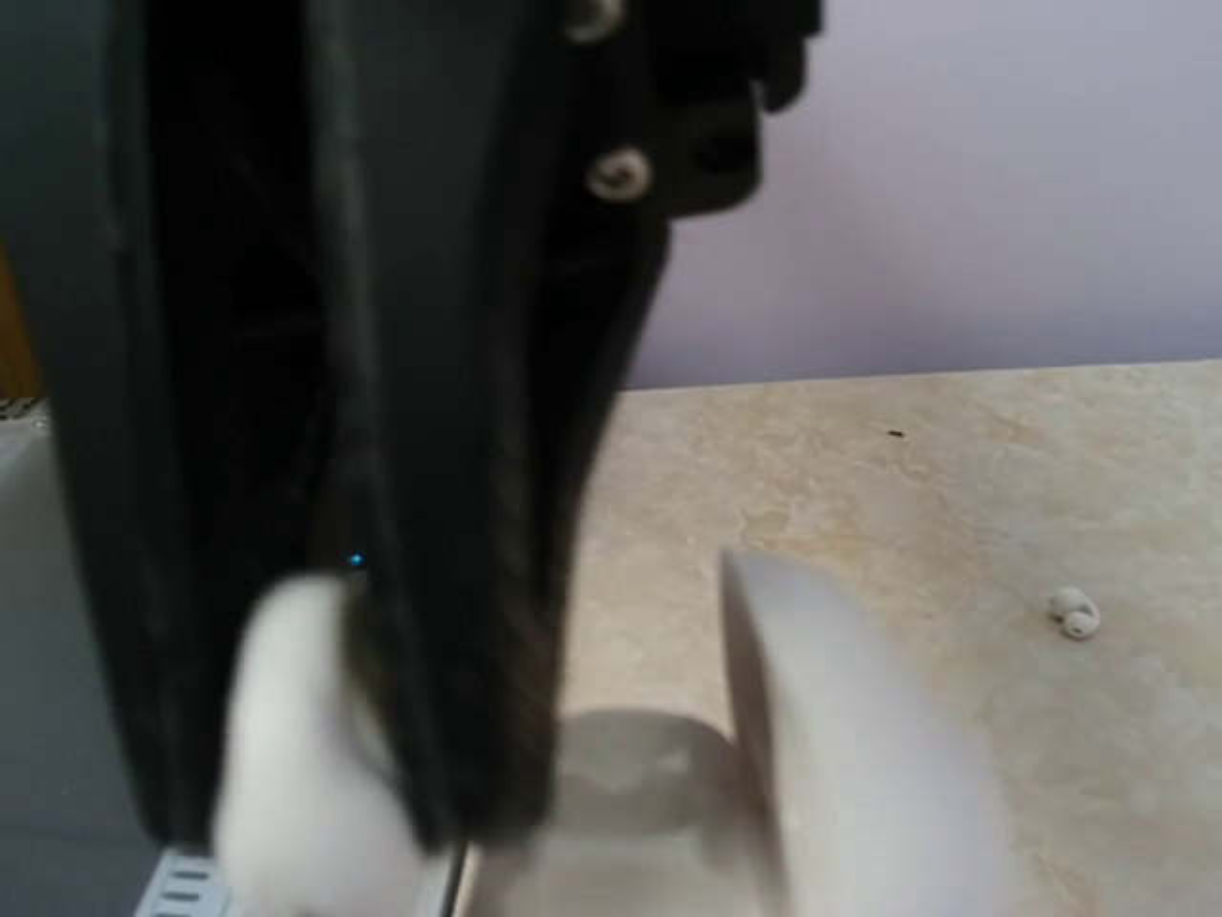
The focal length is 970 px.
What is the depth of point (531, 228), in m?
0.06
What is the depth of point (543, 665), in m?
0.07
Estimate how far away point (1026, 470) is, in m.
0.57
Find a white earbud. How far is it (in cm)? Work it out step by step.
Location: (1079, 619)
Opposite edges: (1059, 590), (1091, 636)
Apparent size = √((1091 − 1059)² + (636 − 590)²) = 56 px
Actual size ≈ 2.7 cm
Distance = focal length × actual size ÷ apparent size = 970 × 2.7 ÷ 56 = 46.8 cm
